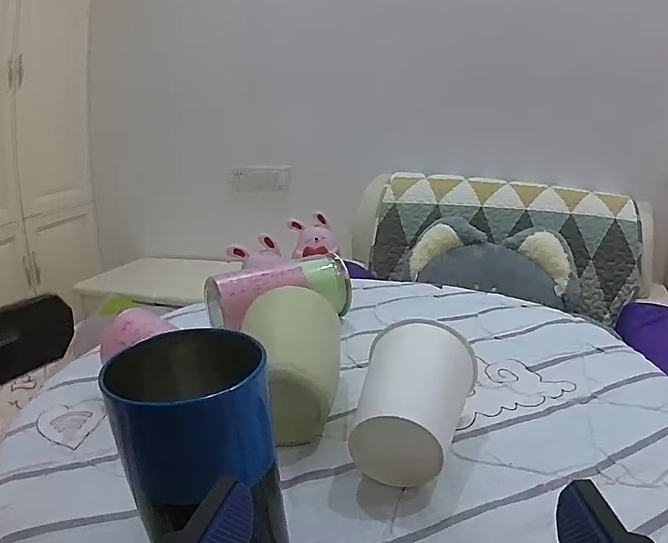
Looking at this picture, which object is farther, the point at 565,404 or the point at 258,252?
the point at 258,252

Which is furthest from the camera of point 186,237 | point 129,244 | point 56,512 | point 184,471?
point 129,244

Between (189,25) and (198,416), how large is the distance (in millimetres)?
1808

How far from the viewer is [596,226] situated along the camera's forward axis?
1039 mm

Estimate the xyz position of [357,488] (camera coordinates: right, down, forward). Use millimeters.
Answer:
(11, 119, 253)

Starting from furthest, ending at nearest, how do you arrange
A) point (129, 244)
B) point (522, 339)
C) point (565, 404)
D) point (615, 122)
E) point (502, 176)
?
point (129, 244) → point (502, 176) → point (615, 122) → point (522, 339) → point (565, 404)

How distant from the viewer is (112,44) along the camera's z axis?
1789 millimetres

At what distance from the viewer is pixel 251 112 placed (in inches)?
61.86

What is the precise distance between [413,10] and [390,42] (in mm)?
117

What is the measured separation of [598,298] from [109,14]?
2119 mm

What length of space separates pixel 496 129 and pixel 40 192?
1.758 metres

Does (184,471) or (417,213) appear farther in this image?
(417,213)

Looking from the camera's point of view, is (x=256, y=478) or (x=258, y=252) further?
(x=258, y=252)

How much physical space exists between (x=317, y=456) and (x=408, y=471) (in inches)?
2.52

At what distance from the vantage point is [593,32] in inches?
41.00

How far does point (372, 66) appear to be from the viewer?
4.424 feet

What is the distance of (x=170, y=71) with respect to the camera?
1682mm

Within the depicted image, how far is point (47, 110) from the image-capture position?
1.773m

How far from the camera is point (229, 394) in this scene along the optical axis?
15.3 centimetres

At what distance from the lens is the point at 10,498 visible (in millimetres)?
239

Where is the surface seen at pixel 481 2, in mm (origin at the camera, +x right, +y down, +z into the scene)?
(364, -750, 1155)

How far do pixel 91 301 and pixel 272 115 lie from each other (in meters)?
0.905

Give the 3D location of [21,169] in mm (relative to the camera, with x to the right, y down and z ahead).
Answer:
(-1289, -473, 1707)
